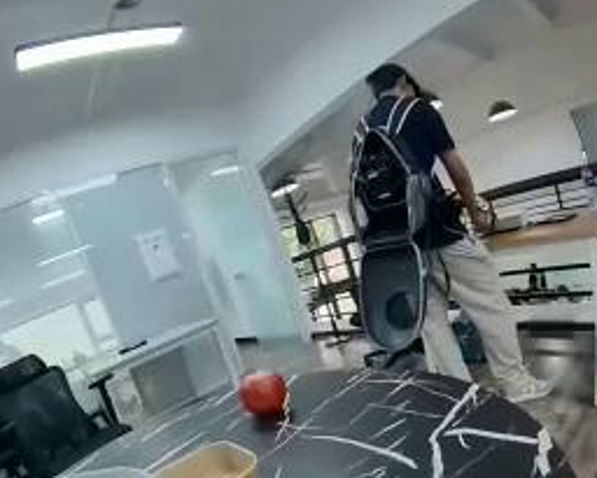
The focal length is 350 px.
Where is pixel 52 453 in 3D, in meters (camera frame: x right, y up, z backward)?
(-1.374, -1.159, -1.407)

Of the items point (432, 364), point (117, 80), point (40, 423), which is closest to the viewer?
point (40, 423)

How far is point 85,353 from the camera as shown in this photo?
8.634ft

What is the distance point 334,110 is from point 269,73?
33.03 inches

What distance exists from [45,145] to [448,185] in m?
3.35

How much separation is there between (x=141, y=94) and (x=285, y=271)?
256.4cm

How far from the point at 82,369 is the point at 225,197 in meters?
2.66

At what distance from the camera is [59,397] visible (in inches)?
64.47

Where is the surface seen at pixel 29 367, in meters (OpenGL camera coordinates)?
(-1.654, -0.694, -1.667)

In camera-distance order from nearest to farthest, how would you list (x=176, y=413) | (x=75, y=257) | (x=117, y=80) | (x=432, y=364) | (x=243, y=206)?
(x=176, y=413)
(x=432, y=364)
(x=75, y=257)
(x=117, y=80)
(x=243, y=206)

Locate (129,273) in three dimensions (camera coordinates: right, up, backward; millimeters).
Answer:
(-1575, -257, -3153)

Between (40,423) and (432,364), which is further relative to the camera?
(432,364)

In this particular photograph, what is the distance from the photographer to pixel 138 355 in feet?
6.71

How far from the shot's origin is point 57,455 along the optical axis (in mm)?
1411

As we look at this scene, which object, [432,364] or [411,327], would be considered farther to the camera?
[432,364]

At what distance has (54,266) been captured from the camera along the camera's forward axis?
2.72 metres

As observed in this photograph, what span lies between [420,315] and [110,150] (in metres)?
3.25

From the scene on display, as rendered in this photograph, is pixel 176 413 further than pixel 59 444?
No

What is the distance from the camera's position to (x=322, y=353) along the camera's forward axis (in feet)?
11.81

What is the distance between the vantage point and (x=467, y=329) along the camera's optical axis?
2.50 metres

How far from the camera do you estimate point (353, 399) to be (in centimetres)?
53.7

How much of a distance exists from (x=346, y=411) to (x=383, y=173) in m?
1.27

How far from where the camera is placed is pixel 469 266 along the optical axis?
1652 millimetres
